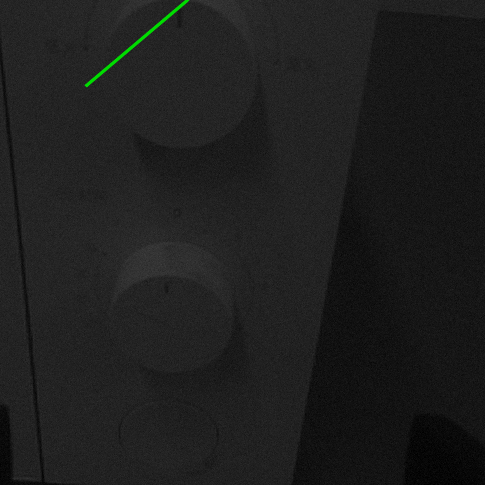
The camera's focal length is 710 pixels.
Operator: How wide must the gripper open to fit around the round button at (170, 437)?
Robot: I'd estimate 3.5cm.
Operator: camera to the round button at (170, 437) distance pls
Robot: That's 25.2cm.
